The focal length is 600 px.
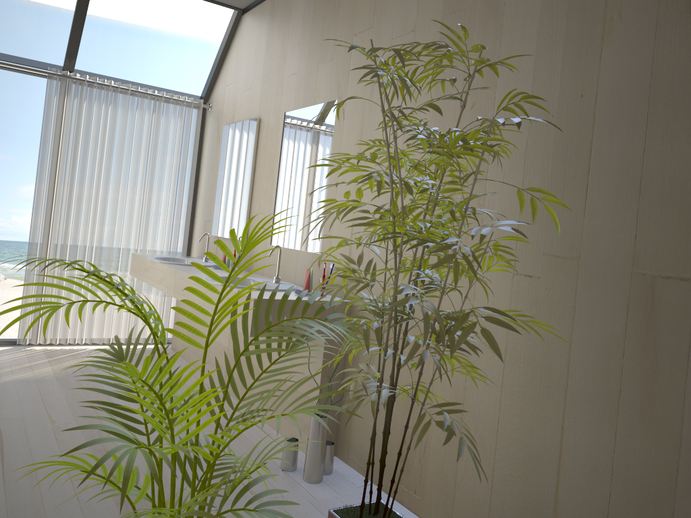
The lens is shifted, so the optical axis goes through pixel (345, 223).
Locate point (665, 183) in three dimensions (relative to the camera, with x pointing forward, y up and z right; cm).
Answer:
(170, 11, 91)

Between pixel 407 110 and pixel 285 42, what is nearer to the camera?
pixel 407 110

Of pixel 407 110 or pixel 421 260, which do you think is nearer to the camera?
pixel 421 260

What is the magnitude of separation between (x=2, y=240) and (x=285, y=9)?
12.0 metres

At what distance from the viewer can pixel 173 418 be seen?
145 centimetres

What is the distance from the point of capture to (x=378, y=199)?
2880 mm

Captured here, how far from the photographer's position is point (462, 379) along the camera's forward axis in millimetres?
2295

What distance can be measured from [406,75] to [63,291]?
3906 millimetres

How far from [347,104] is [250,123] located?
49.9 inches

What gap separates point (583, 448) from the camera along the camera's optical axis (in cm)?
184

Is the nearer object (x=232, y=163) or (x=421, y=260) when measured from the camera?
(x=421, y=260)

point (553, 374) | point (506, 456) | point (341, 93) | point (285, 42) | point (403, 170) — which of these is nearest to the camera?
point (553, 374)

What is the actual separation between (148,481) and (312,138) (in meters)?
2.49

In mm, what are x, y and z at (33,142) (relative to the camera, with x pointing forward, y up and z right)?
(13538, 1826, -7073)

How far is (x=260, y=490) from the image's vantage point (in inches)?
98.7

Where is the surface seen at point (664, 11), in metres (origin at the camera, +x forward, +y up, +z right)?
(1.75, 0.62, 0.94)

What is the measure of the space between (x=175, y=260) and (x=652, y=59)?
11.8 ft

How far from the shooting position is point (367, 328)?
1.73 meters

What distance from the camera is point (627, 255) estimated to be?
1777 mm

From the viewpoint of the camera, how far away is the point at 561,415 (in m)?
1.91

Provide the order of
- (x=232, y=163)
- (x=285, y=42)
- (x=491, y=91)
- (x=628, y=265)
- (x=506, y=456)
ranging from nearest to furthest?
(x=628, y=265)
(x=506, y=456)
(x=491, y=91)
(x=285, y=42)
(x=232, y=163)

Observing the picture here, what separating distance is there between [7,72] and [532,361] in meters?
14.4

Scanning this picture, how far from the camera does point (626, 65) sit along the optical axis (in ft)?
6.04
